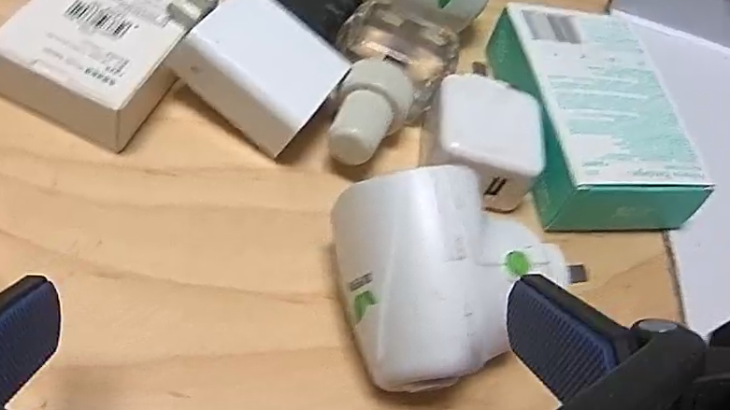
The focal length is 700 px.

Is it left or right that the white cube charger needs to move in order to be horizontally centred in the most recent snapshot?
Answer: left
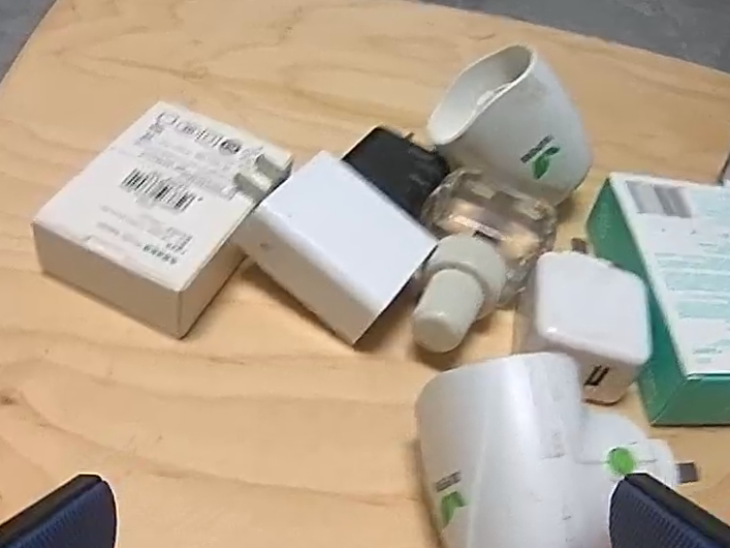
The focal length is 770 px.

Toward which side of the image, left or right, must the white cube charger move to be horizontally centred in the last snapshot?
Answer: left
